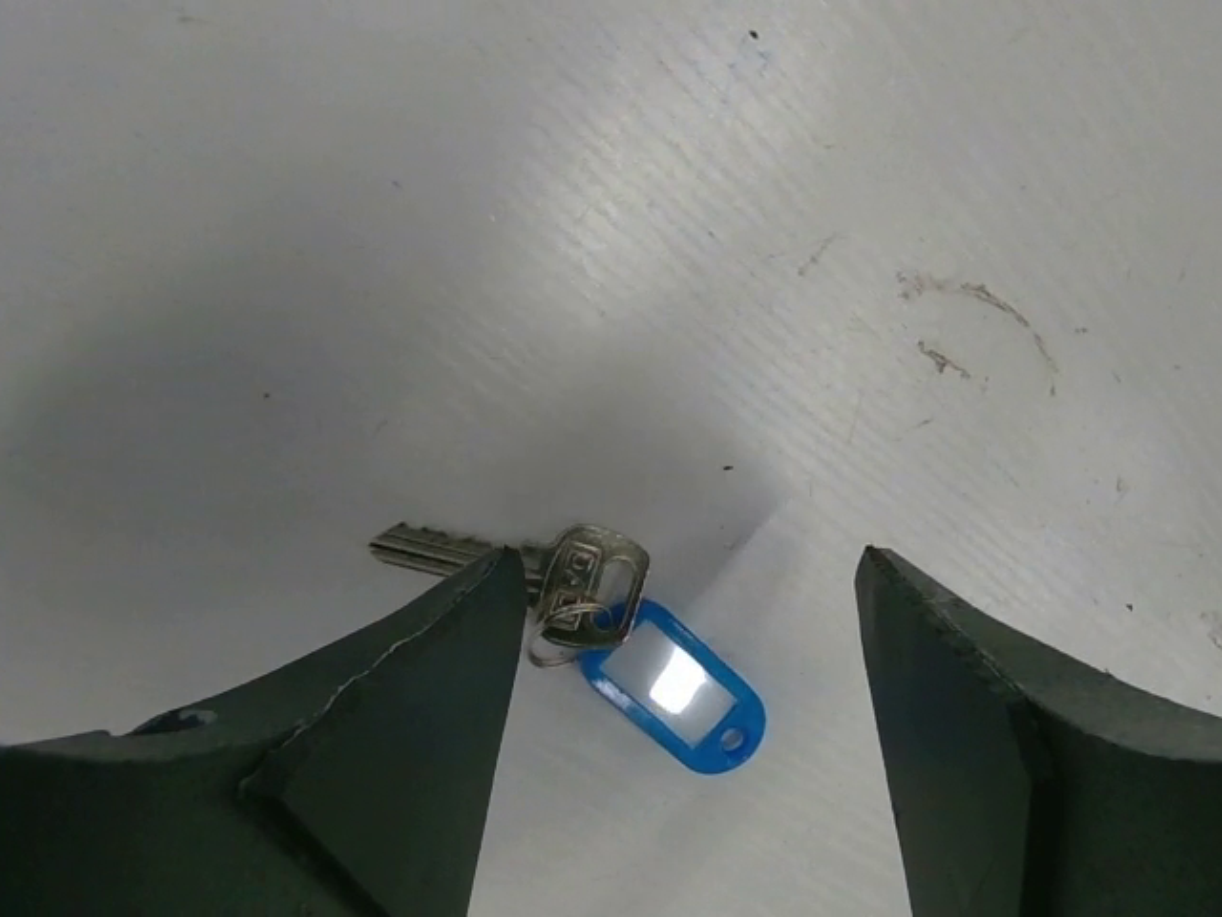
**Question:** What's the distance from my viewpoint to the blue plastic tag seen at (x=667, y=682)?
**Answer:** 17.9 cm.

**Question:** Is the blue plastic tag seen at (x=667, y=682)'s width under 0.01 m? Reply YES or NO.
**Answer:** NO.

